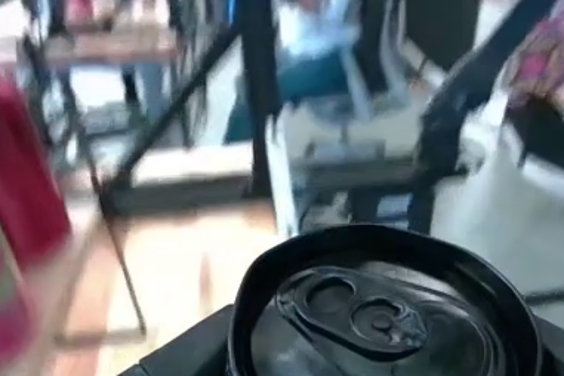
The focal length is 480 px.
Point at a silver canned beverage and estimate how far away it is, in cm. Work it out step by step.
Location: (382, 363)
Endpoints: (228, 366), (541, 366)
Size in the image = 541 - 228 = 313 px
Physical size: about 5.3 cm
Depth = focal length * physical size / size in the image = 480 * 5.3 / 313 = 8.1 cm
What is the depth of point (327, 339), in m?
0.08
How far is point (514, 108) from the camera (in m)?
2.64
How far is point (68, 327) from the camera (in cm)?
46.4
